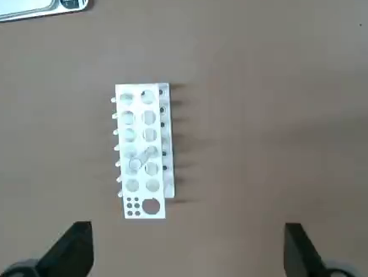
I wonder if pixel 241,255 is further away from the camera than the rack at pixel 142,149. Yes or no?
yes
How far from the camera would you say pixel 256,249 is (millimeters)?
652 mm
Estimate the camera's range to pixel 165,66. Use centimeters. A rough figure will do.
60 cm
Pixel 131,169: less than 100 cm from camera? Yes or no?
yes
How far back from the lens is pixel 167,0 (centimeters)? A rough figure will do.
58 cm
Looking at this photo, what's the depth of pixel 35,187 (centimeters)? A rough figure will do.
69 cm
